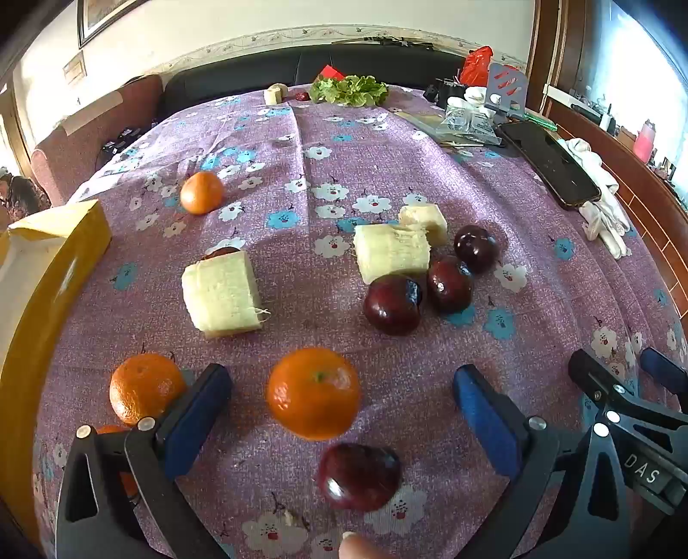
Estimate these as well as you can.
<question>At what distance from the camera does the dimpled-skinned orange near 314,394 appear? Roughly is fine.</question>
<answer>The distance between the camera and the dimpled-skinned orange near 314,394 comes out to 8cm.</answer>
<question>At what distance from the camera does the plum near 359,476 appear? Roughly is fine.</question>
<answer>The distance between the camera and the plum near 359,476 comes out to 7cm.</answer>
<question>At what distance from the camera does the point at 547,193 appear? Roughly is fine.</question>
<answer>The distance between the camera and the point at 547,193 comes out to 21cm.</answer>
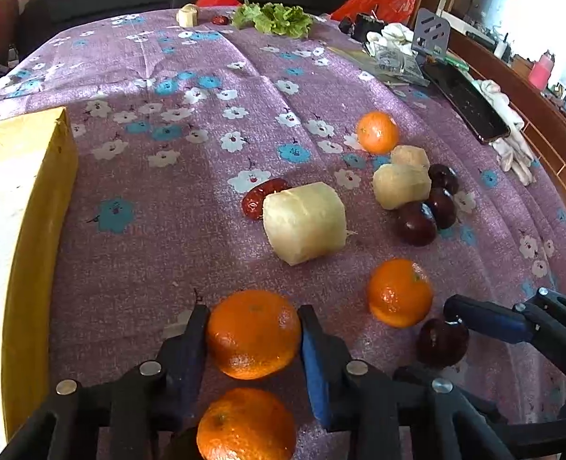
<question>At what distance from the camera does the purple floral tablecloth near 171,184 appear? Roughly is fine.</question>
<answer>The distance between the camera and the purple floral tablecloth near 171,184 comes out to 17cm.</answer>
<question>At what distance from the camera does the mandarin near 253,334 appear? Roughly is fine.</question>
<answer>The distance between the camera and the mandarin near 253,334 comes out to 9cm.</answer>
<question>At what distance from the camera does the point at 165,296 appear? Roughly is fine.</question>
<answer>The distance between the camera and the point at 165,296 comes out to 13cm.</answer>
